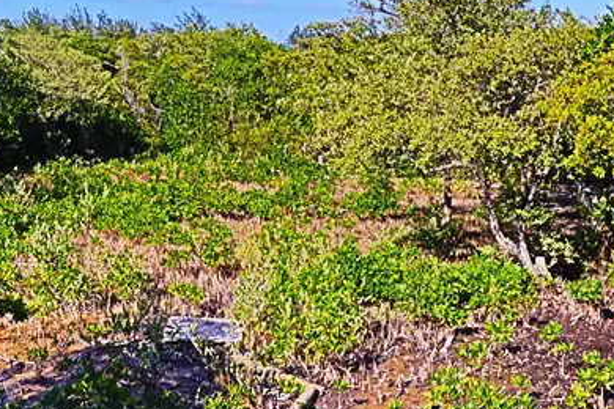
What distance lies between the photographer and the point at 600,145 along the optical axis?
1014cm

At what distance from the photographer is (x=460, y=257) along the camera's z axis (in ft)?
44.7

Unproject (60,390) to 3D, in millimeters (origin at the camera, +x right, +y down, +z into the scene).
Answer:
(-1931, 1462, 6838)

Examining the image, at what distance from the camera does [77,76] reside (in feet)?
91.7

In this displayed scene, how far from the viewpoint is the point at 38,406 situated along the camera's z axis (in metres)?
6.71

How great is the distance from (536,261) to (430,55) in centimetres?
366

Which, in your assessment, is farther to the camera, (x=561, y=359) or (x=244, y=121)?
(x=244, y=121)

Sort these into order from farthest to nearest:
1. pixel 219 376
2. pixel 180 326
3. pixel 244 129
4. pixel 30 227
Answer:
pixel 244 129 > pixel 30 227 > pixel 180 326 > pixel 219 376

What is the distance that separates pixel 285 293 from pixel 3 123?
17.6 metres

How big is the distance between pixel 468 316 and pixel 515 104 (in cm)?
374

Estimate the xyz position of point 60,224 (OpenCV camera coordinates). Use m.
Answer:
(-4.28, 0.33, 14.97)

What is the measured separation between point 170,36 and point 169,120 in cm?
1810

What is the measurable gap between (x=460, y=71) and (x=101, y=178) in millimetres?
12236

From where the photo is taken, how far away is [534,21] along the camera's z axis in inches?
708

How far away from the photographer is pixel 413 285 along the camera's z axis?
430 inches

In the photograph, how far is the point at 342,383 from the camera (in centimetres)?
908

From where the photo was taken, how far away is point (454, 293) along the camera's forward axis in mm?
10761

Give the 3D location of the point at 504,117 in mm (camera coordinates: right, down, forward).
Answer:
(2941, -1299, 12296)

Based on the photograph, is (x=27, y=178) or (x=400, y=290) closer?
(x=400, y=290)

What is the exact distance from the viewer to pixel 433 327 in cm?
1046

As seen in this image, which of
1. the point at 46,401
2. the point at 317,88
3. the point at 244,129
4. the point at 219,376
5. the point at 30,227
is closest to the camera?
the point at 46,401

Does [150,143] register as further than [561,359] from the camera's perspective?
Yes

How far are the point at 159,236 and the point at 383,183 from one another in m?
4.53
